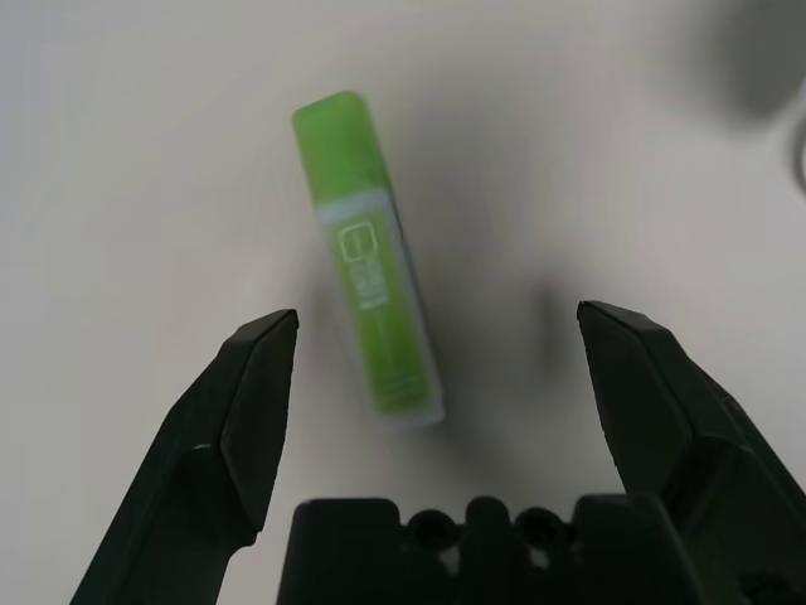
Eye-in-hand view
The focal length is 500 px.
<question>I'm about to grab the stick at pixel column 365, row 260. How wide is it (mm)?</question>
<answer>Approx. 23mm</answer>
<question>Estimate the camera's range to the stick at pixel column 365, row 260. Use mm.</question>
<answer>Approx. 155mm</answer>
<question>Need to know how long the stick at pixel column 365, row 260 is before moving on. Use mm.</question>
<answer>Approx. 111mm</answer>
